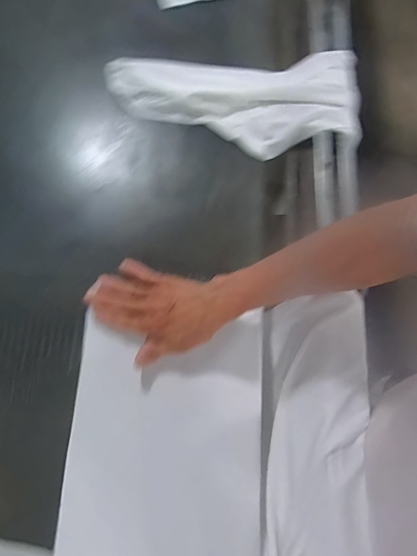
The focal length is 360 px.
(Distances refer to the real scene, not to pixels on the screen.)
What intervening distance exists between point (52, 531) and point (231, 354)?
0.924 feet

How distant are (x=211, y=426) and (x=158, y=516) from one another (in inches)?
4.51

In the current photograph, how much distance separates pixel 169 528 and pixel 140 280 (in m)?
0.291

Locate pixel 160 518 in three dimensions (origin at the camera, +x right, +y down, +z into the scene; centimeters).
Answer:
(-5.6, 27.4, 40.9)

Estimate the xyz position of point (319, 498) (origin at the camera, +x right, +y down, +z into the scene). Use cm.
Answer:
(12.3, 24.7, 41.0)

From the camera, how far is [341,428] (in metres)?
0.426

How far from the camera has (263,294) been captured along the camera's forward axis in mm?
407

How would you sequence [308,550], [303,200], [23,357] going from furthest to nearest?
1. [303,200]
2. [23,357]
3. [308,550]

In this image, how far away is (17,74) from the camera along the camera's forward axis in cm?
60.3

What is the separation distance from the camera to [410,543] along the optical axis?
32.8 centimetres

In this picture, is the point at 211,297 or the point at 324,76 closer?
the point at 211,297

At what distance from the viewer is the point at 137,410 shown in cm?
44.1

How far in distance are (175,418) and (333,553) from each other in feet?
0.720

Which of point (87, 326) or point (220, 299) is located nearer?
point (220, 299)

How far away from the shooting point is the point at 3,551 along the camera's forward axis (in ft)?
1.251

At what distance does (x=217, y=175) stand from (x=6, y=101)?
37.4cm

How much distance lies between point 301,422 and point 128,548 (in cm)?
23.9

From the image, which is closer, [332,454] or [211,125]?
[332,454]

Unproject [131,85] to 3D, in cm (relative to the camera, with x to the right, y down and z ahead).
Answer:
(-12.1, -30.1, 57.1)

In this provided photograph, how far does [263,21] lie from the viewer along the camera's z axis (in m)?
0.639

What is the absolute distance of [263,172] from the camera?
1.838 ft

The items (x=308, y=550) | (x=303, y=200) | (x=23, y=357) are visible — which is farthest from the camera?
(x=303, y=200)

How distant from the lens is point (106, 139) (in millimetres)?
568
